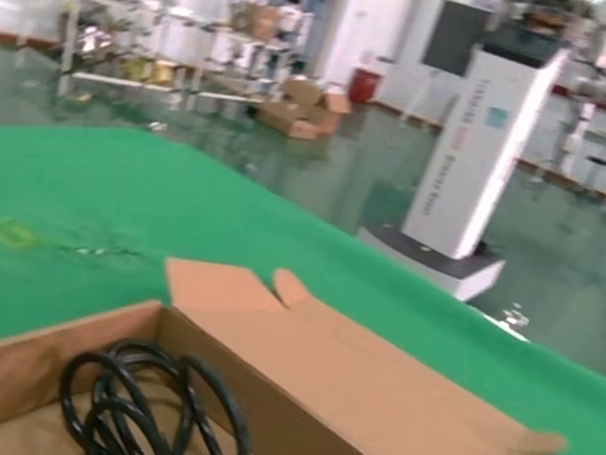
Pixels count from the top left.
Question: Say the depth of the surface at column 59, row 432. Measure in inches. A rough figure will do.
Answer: around 12 in

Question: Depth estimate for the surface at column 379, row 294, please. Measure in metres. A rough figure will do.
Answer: around 0.64 m

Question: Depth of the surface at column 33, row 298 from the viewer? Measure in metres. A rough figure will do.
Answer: around 0.43 m

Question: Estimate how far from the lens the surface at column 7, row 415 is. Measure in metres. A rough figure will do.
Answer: around 0.31 m

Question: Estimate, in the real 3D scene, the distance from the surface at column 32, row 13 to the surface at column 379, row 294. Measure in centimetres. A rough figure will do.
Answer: around 500 cm

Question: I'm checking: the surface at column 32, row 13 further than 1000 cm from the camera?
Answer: no

